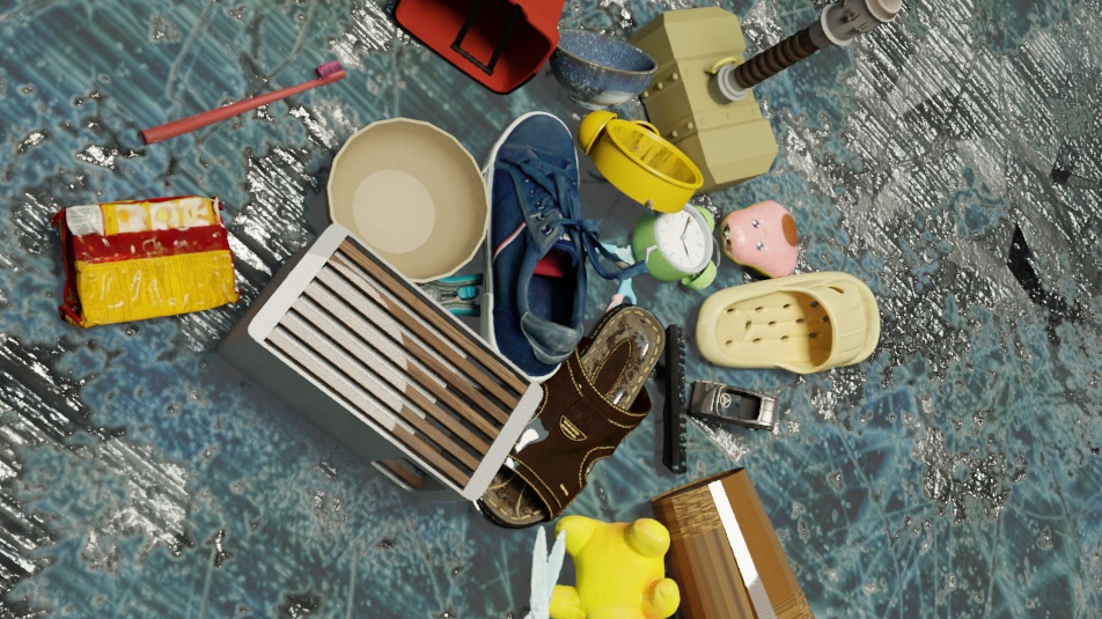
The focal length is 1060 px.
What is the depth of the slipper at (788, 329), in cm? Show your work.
Edges: (695, 338), (879, 314)
True size parallel to the image plane ≈ 20.3 cm
Size in the image = √((879 - 695)² + (338 - 314)²) = 186 px
Distance = focal length × true size / size in the image = 1060 × 20.3 / 186 = 115.7 cm
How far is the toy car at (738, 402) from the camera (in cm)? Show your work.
Edges: (689, 396), (776, 414)
True size parallel to the image plane ≈ 9.2 cm
Size in the image = √((776 - 689)² + (414 - 396)²) = 89 px
Distance = focal length × true size / size in the image = 1060 × 9.2 / 89 = 109.6 cm
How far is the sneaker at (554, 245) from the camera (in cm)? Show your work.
Edges: (546, 112), (546, 379)
True size parallel to the image plane ≈ 24.9 cm
Size in the image = 379 - 112 = 267 px
Distance = focal length × true size / size in the image = 1060 × 24.9 / 267 = 98.9 cm
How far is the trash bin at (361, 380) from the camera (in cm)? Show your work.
Edges: (269, 282), (501, 465)
True size parallel to the image plane ≈ 24.9 cm
Size in the image = √((501 - 269)² + (465 - 282)²) = 295 px
Distance = focal length × true size / size in the image = 1060 × 24.9 / 295 = 89.5 cm
